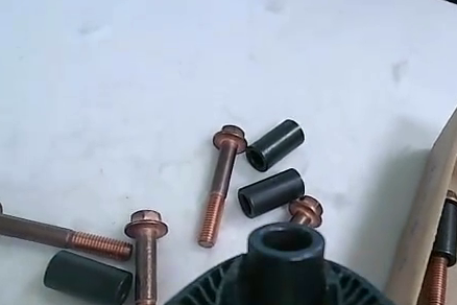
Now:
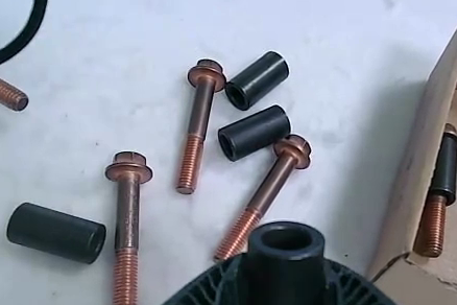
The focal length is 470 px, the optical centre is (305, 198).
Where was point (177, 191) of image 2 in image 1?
[199, 245]
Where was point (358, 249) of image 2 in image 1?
out of view
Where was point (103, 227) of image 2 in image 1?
[131, 275]
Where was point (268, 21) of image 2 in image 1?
[287, 92]
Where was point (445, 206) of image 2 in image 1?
[446, 267]
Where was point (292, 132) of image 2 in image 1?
[306, 193]
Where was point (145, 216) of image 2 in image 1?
[168, 267]
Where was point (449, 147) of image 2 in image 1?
[450, 213]
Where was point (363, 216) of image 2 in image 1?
[369, 274]
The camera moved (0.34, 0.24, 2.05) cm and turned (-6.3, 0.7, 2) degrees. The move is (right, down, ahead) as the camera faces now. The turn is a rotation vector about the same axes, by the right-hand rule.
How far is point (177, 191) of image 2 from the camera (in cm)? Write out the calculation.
Same point in image 1: (199, 245)
Lens distortion: small
Corrected for the turn = (199, 245) rotated by (6.3, -0.7, -2) degrees = (194, 197)
Disparity in x = 194 - 177 = 17 px
Pixels from centre = 194 - 305 = -111 px
Depth = (focal length * move right - pixels from centre * move ahead) / disparity = (470 * 0.34 - (-111) * 2.05) / 17 = (159.8 - (-227.55)) / 17 = 387.35 / 17 = 22.8 cm
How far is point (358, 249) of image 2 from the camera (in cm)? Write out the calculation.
Same point in image 1: out of view, so can't triangulate
Depth: about 23.6 cm
